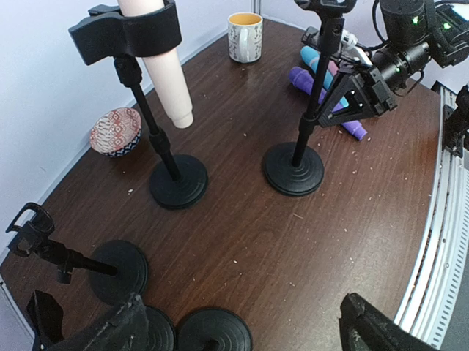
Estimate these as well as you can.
### Could you check whether the gripper is right or left of the cream microphone in this image?
right

### In camera terms, the target is the cream microphone at pixel x=163, y=67: what left/right, up/down and forward/back move should the stand at pixel x=118, y=266 make to get there?
right: 0.130 m, up: 0.241 m and back: 0.154 m

